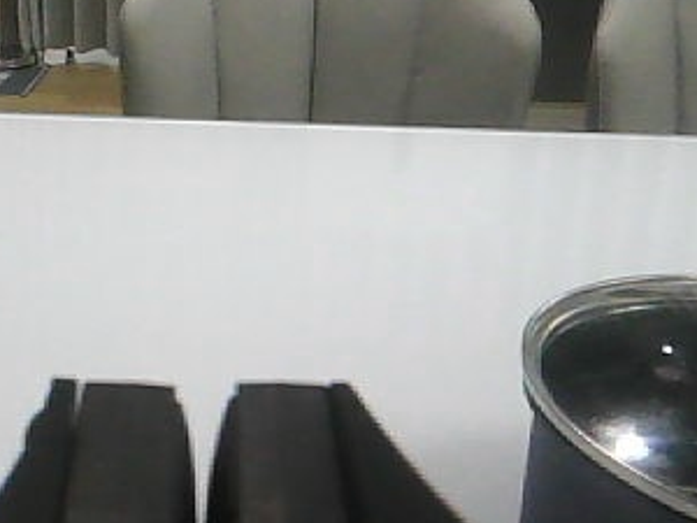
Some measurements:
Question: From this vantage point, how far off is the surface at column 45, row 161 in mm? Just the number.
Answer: 801

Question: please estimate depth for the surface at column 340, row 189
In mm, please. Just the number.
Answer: 793

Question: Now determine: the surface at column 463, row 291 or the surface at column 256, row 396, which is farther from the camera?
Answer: surface at column 463, row 291

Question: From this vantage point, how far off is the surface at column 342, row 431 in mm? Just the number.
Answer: 107

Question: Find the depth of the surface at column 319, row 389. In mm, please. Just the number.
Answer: 111

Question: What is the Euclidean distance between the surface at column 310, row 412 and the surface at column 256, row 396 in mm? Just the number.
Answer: 5

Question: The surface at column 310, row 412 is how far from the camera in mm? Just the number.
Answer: 110

